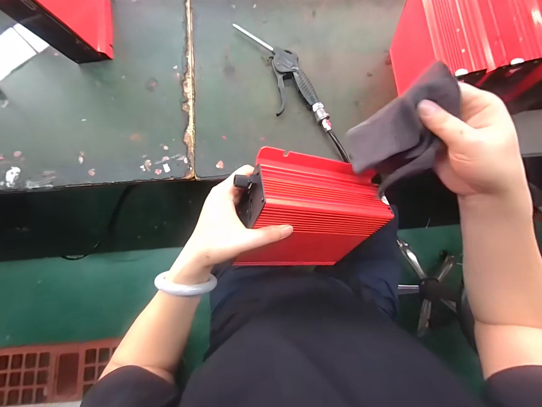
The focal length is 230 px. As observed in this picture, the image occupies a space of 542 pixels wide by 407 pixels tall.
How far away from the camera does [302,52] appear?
465 mm

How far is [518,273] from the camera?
258 millimetres

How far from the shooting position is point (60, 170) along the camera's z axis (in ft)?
1.33

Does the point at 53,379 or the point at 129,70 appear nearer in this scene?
the point at 129,70

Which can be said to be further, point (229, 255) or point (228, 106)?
point (228, 106)

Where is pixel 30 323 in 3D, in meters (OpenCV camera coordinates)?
(-0.917, 0.457, 0.891)

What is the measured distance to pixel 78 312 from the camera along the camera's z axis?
92.8 centimetres

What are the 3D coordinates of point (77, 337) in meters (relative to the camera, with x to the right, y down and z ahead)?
(-0.738, 0.511, 0.888)

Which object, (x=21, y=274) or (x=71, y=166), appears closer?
(x=71, y=166)

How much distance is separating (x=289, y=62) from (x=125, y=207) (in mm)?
989

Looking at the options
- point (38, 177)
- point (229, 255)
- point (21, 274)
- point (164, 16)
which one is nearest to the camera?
point (229, 255)

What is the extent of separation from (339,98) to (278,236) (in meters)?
0.33

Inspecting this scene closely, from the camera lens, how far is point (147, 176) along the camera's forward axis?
0.41 metres

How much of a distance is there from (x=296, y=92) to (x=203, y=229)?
1.048 feet

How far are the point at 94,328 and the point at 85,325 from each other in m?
0.04

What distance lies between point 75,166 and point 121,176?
0.259 ft

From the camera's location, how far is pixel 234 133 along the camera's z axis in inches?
17.03

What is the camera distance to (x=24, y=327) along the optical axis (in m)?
0.88

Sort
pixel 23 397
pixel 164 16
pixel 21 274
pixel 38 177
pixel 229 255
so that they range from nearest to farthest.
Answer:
1. pixel 229 255
2. pixel 38 177
3. pixel 164 16
4. pixel 23 397
5. pixel 21 274

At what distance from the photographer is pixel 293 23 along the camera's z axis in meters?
0.47

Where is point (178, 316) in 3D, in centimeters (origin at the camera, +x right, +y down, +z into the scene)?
(-12.2, 14.8, 30.6)

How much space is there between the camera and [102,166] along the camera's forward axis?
417 mm

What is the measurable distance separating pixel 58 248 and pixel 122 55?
3.257 ft
